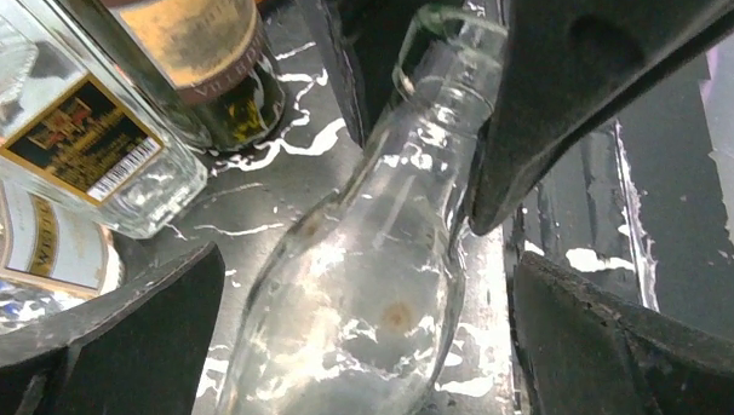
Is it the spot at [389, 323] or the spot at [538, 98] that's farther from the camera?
The spot at [389, 323].
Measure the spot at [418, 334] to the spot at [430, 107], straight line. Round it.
Roughly 2 in.
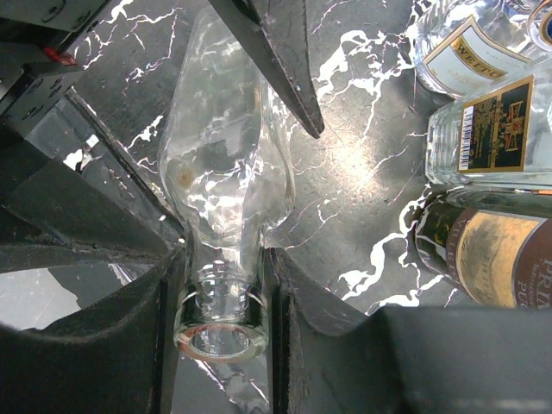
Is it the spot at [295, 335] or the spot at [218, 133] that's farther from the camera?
The spot at [218, 133].
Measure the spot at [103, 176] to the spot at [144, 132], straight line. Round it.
Roughly 2 in.
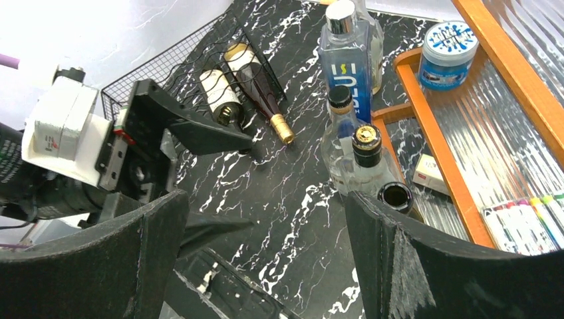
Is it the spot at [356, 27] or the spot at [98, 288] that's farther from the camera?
The spot at [356, 27].
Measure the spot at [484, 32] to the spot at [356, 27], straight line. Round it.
Roughly 5 in.
